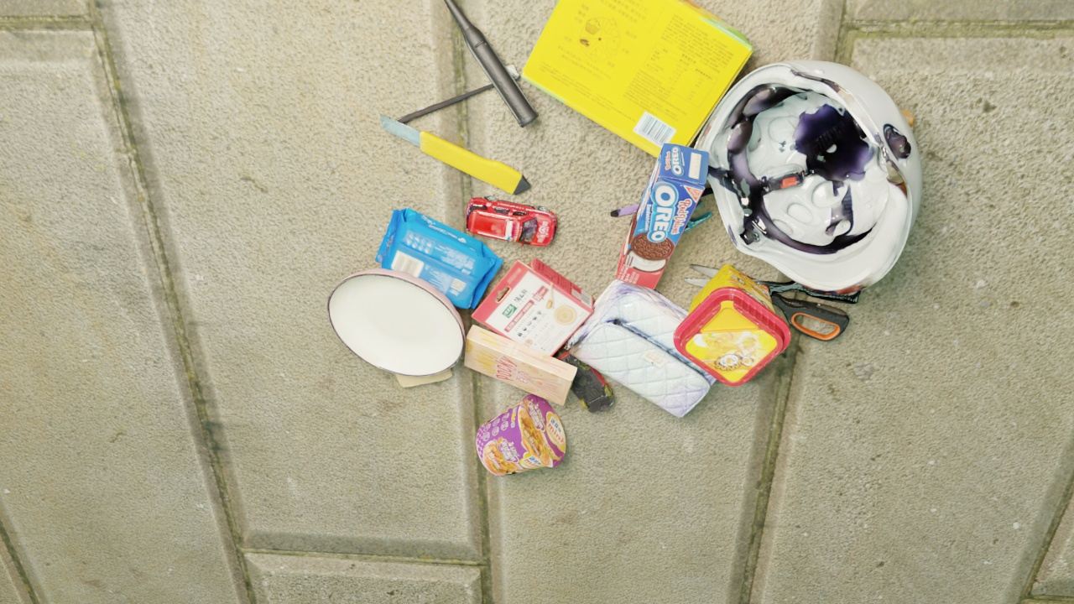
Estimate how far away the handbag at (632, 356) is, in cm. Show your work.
Endpoints: (594, 305), (716, 381)
Physical size ≈ 19.7 cm
Size in pixels = sqrt((716 - 594)^2 + (381 - 305)^2) = 144 px
Focal length ≈ 770 px
Depth = focal length * physical size / size in pixels = 770 * 19.7 / 144 = 105.3 cm
